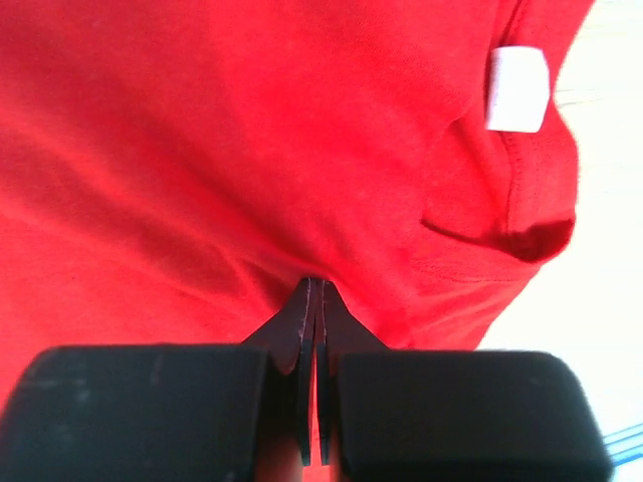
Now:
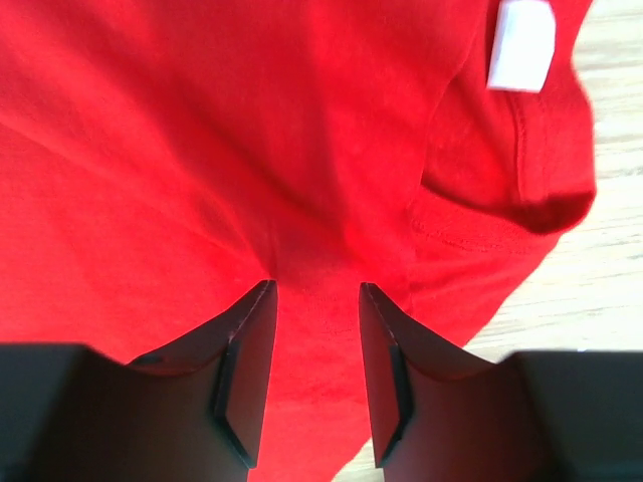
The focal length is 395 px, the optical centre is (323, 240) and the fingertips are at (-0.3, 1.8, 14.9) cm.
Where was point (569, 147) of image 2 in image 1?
[556, 181]
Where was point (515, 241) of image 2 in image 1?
[504, 270]
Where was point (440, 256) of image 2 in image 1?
[436, 290]
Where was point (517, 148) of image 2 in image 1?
[512, 185]
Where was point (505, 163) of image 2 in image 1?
[499, 199]
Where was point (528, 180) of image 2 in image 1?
[519, 213]
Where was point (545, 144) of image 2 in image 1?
[536, 180]
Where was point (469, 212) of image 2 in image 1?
[464, 246]
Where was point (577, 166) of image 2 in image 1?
[561, 197]
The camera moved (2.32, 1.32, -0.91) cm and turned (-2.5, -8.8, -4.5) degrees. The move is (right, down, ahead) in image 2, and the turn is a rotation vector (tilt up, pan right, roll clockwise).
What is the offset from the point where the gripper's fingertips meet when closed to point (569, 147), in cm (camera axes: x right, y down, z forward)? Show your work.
In image 1: (556, 181)
Lens distortion: small
Without the rotation = (556, 181) rotated by (2.5, 8.8, 4.5) degrees = (654, 179)
Shift in x = 654 - 569 = 85 px
Pixels from centre = 654 - 323 = 331 px
Depth = (focal length * move right - pixels from centre * move ahead) / shift = (395 * 2.32 - 331 * (-0.91)) / 85 = (916.4 - (-301.21)) / 85 = 1217.61 / 85 = 14.3 cm
Right of the camera ~ 9.0 cm
Down from the camera ~ -3.5 cm
Offset = (right, down, depth) - fingertips = (9.0, -3.5, 14.3) - (-0.3, 1.8, 14.9) = (9.3, -5.3, -0.6) cm
If I closed now, would that point be between the fingertips? no
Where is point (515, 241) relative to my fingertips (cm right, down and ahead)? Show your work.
In image 1: (504, 270)
Lens distortion: small
Without the rotation = (504, 270) rotated by (2.5, 8.8, 4.5) degrees = (580, 272)
Shift in x = 580 - 515 = 65 px
Pixels from centre = 580 - 323 = 257 px
Depth = (focal length * move right - pixels from centre * move ahead) / shift = (395 * 2.32 - 257 * (-0.91)) / 65 = (916.4 - (-233.87)) / 65 = 1150.27 / 65 = 17.7 cm
Right of the camera = (x - centre x) * depth / focal length = (515 - 323) * 17.7 / 395 = 8.6 cm
Down from the camera = (y - centre y) * depth / focal length = (241 - 240) * 17.7 / 395 = 0.0 cm
Offset = (right, down, depth) - fingertips = (8.6, 0.0, 17.7) - (-0.3, 1.8, 14.9) = (8.9, -1.8, 2.8) cm
If I closed now, would that point be between the fingertips? no
